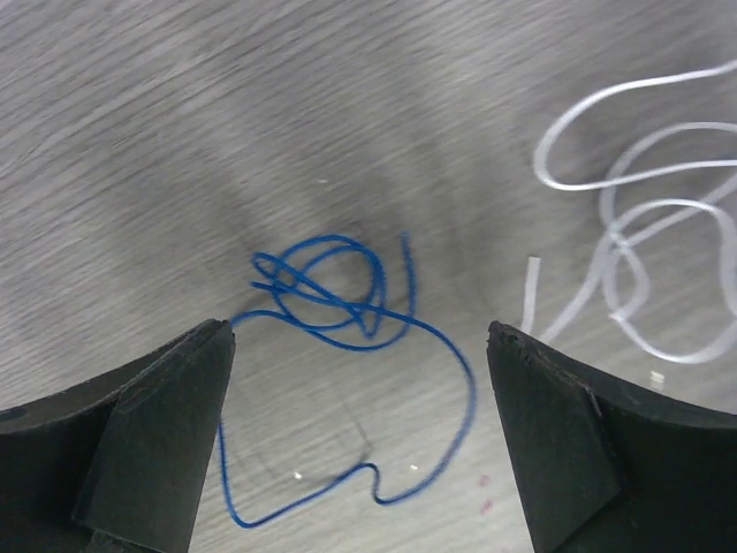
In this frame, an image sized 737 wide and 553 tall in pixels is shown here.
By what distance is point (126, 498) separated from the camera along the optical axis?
0.269 feet

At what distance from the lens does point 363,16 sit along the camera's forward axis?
138 millimetres

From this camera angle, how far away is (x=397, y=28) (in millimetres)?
140

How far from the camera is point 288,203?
0.154 meters

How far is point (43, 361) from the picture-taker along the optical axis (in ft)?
0.535

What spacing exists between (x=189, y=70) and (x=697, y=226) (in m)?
0.189

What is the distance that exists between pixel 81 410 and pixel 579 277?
16.4 centimetres

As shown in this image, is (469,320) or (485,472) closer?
(469,320)

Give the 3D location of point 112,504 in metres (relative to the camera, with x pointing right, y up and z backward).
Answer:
(-0.045, -0.039, -0.077)

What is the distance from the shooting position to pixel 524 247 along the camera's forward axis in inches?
6.58

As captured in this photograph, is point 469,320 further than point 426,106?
Yes

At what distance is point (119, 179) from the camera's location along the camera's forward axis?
14.6cm

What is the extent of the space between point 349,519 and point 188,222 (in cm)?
14.5

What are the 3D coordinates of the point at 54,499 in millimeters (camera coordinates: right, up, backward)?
(-45, -31, -64)

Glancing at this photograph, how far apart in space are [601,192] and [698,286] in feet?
0.201

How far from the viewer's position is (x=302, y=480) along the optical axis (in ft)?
0.628
